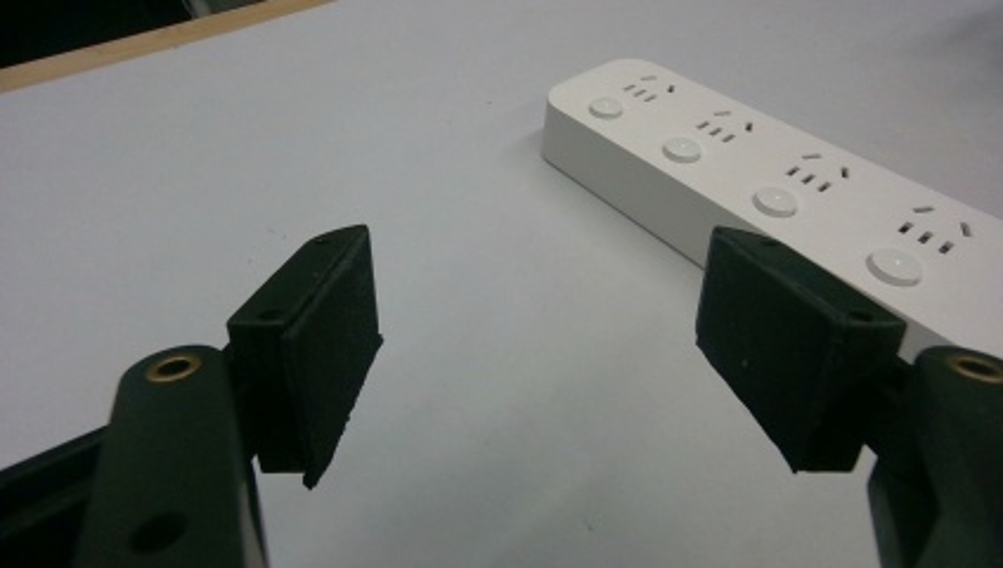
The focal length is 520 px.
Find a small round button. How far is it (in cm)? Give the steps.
Location: (893, 266)
Edges: (869, 267), (919, 267)
Span in pixels = 919 − 869 = 50 px
True span ≈ 1.6 cm
Distance = focal length × true span ÷ span in pixels = 520 × 1.6 ÷ 50 = 16.6 cm
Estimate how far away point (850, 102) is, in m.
0.288
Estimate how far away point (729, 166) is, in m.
0.201
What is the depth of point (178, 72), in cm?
33.9
